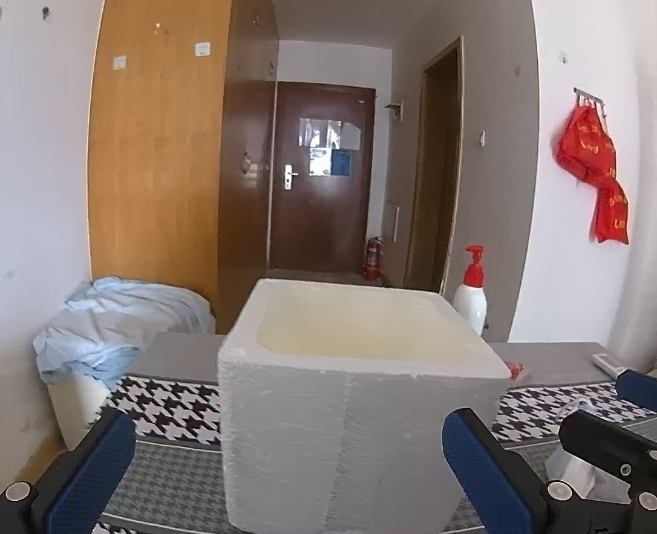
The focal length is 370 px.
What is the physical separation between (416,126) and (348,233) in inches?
57.32

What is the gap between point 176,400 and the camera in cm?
40.0

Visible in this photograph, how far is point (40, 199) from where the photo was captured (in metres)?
0.976

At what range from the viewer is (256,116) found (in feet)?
7.546

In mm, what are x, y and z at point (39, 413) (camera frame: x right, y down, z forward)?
(-1016, 503, 948)

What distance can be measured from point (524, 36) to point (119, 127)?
5.878 feet

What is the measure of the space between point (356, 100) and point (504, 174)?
250.2cm

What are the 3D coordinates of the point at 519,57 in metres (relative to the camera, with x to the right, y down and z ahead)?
(0.897, -0.974, 1.349)

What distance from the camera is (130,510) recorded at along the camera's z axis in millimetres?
228

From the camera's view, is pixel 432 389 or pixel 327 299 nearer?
pixel 432 389

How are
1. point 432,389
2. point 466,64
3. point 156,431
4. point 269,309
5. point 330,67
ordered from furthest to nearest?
point 330,67
point 466,64
point 156,431
point 269,309
point 432,389

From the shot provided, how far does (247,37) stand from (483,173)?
1.392m

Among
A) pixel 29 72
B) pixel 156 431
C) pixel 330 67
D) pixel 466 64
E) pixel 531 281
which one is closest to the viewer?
pixel 156 431

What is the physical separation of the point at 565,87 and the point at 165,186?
1.743 m

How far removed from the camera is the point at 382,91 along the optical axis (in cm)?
366.0

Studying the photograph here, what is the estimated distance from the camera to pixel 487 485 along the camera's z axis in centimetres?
7.6

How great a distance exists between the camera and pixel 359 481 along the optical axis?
21.4 cm

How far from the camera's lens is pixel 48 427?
3.253ft

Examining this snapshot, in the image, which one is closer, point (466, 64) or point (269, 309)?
point (269, 309)

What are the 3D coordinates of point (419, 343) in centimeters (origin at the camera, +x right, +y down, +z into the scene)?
(8.8, 7.1, 34.2)

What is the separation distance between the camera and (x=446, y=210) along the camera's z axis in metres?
2.448

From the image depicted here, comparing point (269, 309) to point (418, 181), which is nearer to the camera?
point (269, 309)

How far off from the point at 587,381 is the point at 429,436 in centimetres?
50.4
